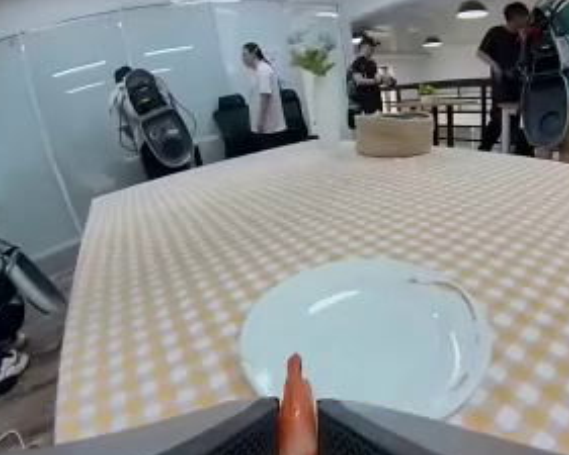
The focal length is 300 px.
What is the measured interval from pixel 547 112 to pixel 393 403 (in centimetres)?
197.2

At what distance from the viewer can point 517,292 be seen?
0.608 feet

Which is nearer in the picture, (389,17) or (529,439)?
(529,439)

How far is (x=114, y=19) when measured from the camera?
9.038ft

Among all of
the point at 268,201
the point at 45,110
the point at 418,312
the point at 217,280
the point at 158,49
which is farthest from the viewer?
the point at 158,49

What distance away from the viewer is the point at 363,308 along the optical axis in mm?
196

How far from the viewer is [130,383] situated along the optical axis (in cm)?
17.2

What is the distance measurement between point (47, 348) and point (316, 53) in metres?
1.863

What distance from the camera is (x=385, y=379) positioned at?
0.140 meters

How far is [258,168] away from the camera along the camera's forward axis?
2.485 ft

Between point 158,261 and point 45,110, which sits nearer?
point 158,261

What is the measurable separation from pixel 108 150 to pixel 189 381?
11.610 feet

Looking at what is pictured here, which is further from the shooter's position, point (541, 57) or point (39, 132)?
point (39, 132)

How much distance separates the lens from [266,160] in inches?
34.06

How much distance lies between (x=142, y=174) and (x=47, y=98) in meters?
1.308

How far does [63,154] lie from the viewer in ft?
9.247

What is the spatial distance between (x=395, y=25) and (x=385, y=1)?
114.6cm

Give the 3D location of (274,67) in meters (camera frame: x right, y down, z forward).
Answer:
(-0.145, -2.097, 3.785)

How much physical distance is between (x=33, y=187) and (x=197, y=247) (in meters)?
3.459

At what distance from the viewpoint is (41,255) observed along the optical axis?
9.290 ft

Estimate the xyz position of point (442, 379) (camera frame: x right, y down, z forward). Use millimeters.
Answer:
(78, 75, 131)

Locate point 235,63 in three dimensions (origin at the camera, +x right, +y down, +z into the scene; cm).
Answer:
(-60.7, -201.8, 353.2)

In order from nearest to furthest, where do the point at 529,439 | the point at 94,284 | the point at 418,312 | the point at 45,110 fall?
1. the point at 529,439
2. the point at 418,312
3. the point at 94,284
4. the point at 45,110
